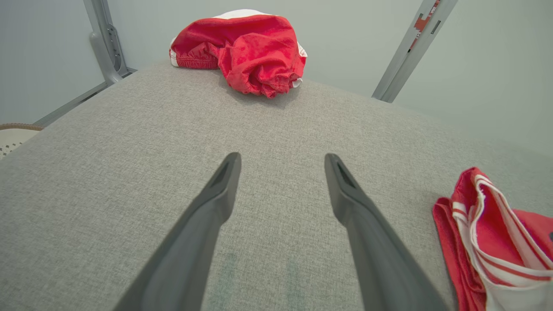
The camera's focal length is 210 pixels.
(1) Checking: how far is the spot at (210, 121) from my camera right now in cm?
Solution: Somewhere near 26.7 cm.
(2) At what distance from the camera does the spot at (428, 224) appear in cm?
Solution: About 21.2 cm from the camera.
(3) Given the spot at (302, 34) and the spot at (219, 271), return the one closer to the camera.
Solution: The closer one is the spot at (219, 271).
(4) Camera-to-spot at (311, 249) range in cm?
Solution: Roughly 17.9 cm.
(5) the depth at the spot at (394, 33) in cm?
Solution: Somewhere near 58.1 cm.
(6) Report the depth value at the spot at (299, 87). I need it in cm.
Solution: 37.6 cm from the camera.
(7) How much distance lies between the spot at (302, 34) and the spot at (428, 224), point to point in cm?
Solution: Just about 60.4 cm.
